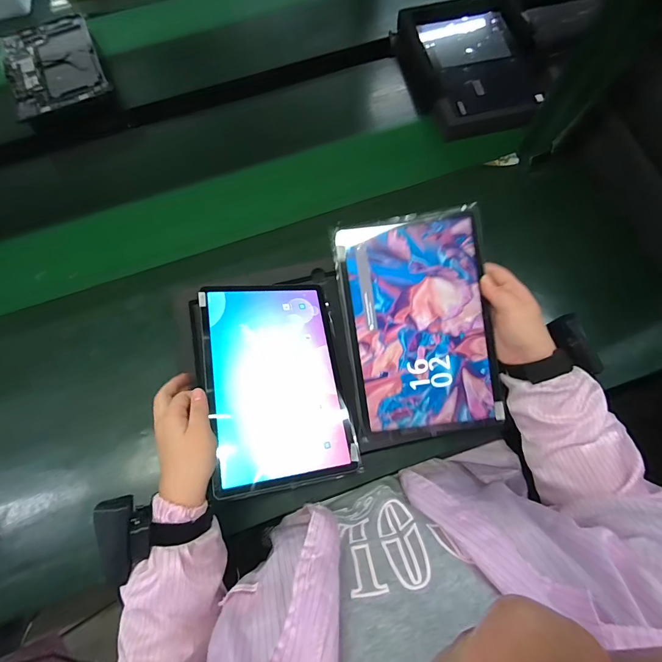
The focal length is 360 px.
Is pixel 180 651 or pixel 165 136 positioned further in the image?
pixel 165 136

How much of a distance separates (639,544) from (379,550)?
0.610 ft

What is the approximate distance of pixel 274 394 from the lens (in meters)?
0.441

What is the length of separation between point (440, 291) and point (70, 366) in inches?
20.53

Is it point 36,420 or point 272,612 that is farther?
point 36,420

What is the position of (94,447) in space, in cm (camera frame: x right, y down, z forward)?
(-32.2, 15.9, 49.3)

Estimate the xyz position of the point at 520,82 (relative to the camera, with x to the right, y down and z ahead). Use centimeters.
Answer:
(33.6, -44.0, 64.1)

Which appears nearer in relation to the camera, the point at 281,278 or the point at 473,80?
the point at 281,278

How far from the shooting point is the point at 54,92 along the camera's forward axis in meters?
0.654

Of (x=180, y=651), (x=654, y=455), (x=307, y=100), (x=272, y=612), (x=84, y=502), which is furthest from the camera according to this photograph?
(x=307, y=100)

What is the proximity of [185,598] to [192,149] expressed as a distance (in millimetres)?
702

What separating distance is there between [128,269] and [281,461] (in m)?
0.457

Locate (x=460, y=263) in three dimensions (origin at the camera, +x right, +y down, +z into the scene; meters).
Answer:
(0.152, -0.080, 0.426)

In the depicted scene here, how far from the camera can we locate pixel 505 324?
0.408 metres

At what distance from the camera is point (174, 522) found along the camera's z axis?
33.9cm

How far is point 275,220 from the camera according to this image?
79.5cm

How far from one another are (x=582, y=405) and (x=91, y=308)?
2.129 feet

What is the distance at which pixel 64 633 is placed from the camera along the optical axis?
2.608ft

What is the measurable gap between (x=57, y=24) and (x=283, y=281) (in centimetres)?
75.2

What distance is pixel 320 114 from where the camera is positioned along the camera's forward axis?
0.744 m

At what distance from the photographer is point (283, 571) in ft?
0.999

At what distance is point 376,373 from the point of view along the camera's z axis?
0.442 m

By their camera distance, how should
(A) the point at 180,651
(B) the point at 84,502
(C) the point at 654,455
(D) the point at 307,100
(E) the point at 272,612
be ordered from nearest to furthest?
(E) the point at 272,612 < (A) the point at 180,651 < (B) the point at 84,502 < (C) the point at 654,455 < (D) the point at 307,100
